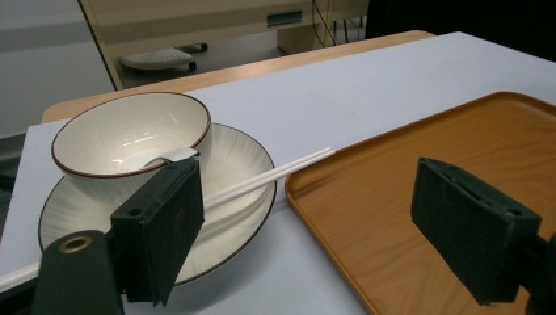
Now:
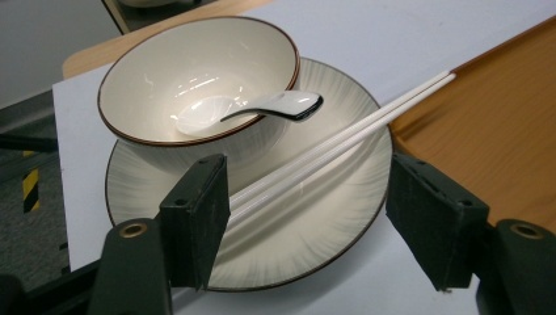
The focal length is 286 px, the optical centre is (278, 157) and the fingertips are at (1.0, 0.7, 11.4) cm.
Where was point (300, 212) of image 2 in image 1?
[199, 244]
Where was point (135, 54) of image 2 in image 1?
[92, 113]
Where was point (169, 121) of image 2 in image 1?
[112, 164]
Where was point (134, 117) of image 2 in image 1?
[82, 159]
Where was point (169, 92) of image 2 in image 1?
[116, 143]
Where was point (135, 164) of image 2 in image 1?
[74, 194]
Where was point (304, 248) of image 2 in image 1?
[191, 270]
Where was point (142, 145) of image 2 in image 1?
[82, 177]
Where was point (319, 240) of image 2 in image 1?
[203, 265]
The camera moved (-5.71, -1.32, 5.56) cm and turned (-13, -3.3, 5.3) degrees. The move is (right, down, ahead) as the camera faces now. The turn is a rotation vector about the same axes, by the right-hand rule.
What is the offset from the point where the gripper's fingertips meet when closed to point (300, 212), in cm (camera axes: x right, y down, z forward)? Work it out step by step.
In image 1: (199, 244)
Lens distortion: small
Corrected for the turn = (199, 244) rotated by (13, 3.3, -5.3) degrees = (224, 182)
Disparity in x = 224 - 300 = -76 px
Pixels from centre = 224 - 278 = -54 px
Depth = (focal length * move right - pixels from centre * move ahead) / disparity = (286 * (-5.71) - (-54) * 5.56) / (-76) = (-1633.06 - (-300.24)) / (-76) = -1332.82 / (-76) = 17.5 cm
Right of the camera = (x - centre x) * depth / focal length = (300 - 278) * 17.5 / 286 = 1.3 cm
Down from the camera = (y - centre y) * depth / focal length = (212 - 157) * 17.5 / 286 = 3.4 cm
From the fingertips = (right, down, depth) - fingertips = (1.3, 3.4, 17.5) - (1.0, 0.7, 11.4) = (0.3, 2.7, 6.1) cm
Between the fingers? no
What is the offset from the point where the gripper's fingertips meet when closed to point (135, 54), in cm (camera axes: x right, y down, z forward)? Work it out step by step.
In image 1: (92, 113)
Lens distortion: small
Corrected for the turn = (92, 113) rotated by (13, 3.3, -5.3) degrees = (99, 64)
Disparity in x = 99 - 135 = -36 px
Pixels from centre = 99 - 278 = -179 px
Depth = (focal length * move right - pixels from centre * move ahead) / disparity = (286 * (-5.71) - (-179) * 5.56) / (-36) = (-1633.06 - (-995.24)) / (-36) = -637.82 / (-36) = 17.7 cm
Right of the camera = (x - centre x) * depth / focal length = (135 - 278) * 17.7 / 286 = -8.8 cm
Down from the camera = (y - centre y) * depth / focal length = (54 - 157) * 17.7 / 286 = -6.4 cm
From the fingertips = (right, down, depth) - fingertips = (-8.8, -6.4, 17.7) - (1.0, 0.7, 11.4) = (-9.8, -7.1, 6.3) cm
Between the fingers? no
